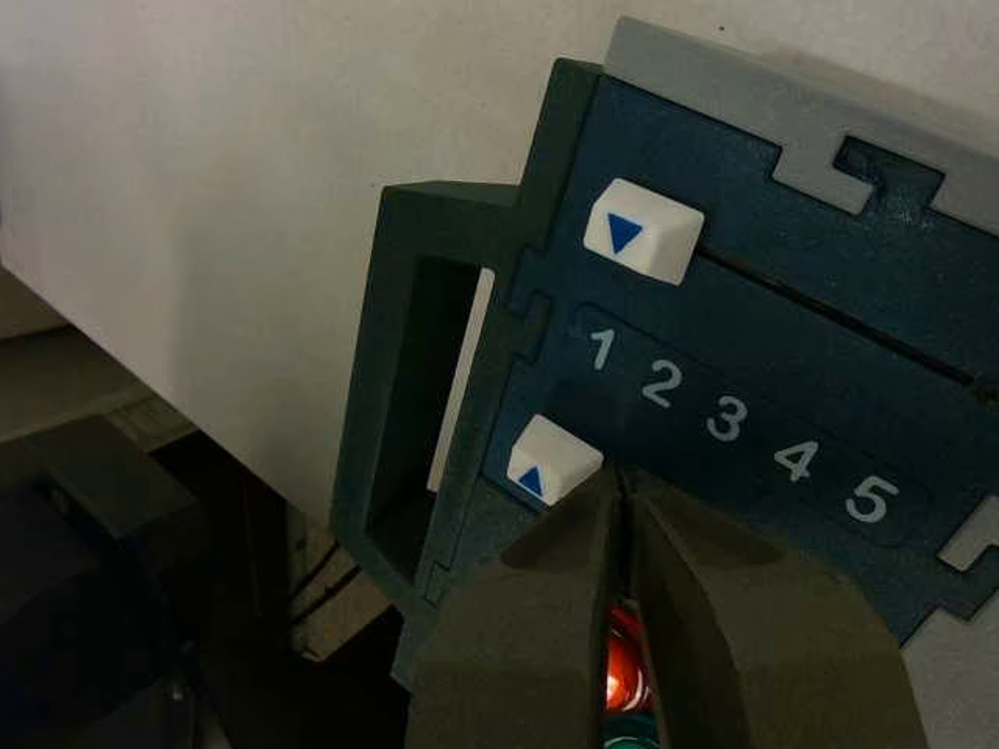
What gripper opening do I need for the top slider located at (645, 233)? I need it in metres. 0.019 meters
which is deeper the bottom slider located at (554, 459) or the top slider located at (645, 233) the bottom slider
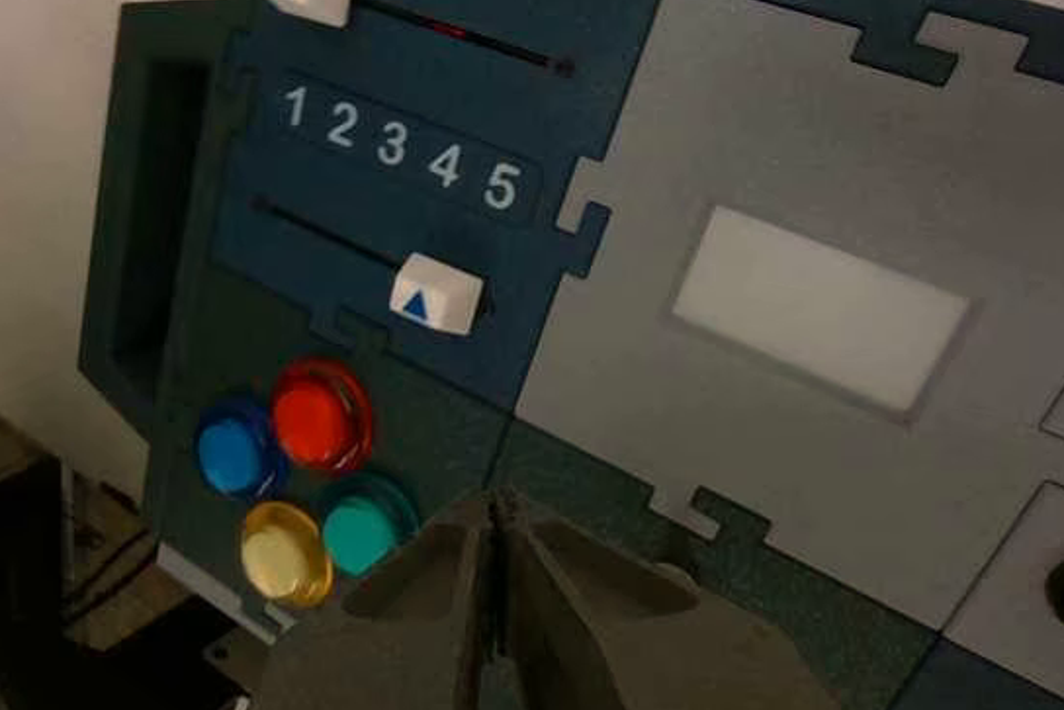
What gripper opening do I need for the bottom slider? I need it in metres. 0.020 meters
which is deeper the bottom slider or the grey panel the bottom slider
